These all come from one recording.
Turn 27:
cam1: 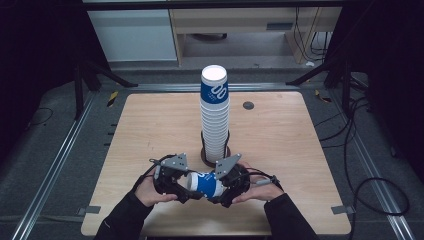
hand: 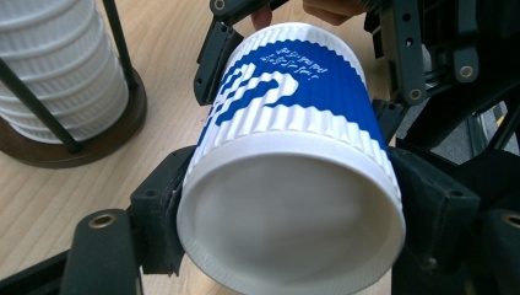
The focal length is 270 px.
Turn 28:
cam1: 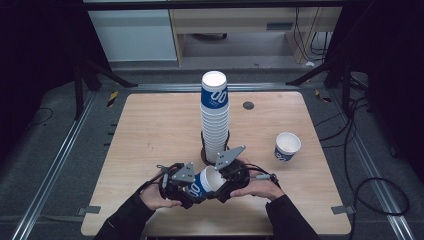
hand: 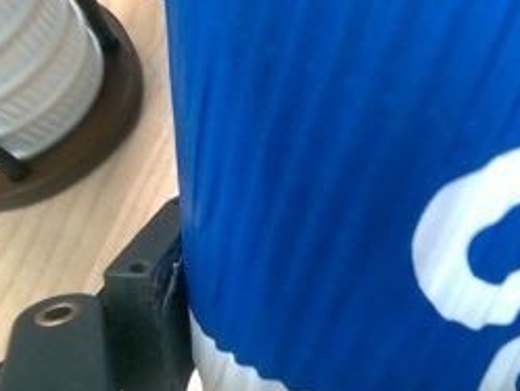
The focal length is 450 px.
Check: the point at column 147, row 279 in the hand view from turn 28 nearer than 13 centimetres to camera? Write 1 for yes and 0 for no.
1
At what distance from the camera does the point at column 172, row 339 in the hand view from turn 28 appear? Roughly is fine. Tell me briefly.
Maybe 8 centimetres.
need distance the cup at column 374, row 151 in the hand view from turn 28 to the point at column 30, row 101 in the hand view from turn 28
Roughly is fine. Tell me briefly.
approx 15 centimetres
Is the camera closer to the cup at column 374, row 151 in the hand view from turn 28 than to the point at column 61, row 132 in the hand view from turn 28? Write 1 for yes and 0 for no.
1
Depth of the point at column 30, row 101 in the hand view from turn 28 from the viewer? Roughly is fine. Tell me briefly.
Roughly 16 centimetres.
